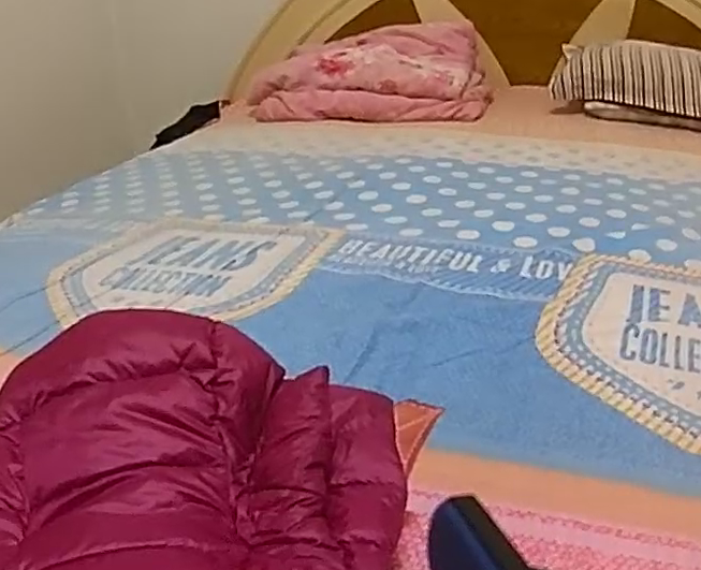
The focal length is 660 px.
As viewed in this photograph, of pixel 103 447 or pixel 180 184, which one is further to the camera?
pixel 180 184

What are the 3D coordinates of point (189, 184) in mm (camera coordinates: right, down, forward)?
(-267, -172, 1079)

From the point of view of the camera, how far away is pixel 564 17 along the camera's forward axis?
1632 mm

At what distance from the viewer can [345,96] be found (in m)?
1.47

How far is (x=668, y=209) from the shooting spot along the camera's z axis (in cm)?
86.6

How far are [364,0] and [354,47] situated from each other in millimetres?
338

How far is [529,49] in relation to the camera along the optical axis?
1.71 m

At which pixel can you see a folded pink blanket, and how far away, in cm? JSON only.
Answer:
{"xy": [376, 75], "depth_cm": 147.0}

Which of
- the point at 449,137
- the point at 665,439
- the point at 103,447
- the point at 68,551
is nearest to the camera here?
the point at 68,551

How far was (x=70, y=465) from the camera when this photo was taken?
0.31 m

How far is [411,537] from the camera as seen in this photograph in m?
0.37

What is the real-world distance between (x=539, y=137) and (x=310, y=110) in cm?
53.1

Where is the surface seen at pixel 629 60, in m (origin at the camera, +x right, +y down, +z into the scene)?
(0.682, -0.513, 1.390)

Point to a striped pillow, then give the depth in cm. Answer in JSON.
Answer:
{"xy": [682, 91], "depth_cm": 132.3}

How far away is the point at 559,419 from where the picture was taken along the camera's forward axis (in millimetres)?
471

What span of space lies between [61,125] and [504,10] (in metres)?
1.45

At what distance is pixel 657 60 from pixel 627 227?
81.1cm

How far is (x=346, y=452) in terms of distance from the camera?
0.35m

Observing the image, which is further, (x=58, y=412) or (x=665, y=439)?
(x=665, y=439)
